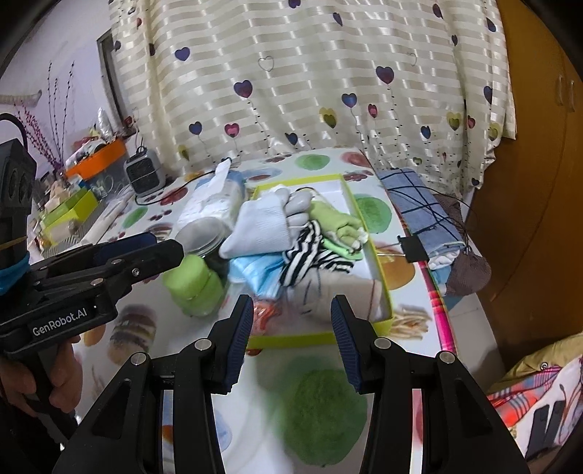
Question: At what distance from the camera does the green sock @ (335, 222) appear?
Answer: About 222 millimeters

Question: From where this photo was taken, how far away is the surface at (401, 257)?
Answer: About 256 millimeters

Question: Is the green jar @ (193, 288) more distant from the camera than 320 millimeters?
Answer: No

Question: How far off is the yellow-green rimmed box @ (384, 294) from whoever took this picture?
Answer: About 187 millimeters

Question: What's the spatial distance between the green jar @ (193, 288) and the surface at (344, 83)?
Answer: About 653 millimeters

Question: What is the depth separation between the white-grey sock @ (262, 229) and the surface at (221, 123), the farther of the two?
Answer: About 438 millimeters

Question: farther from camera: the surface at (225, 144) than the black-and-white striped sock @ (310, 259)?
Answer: Yes

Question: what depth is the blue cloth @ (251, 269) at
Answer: About 206 millimeters

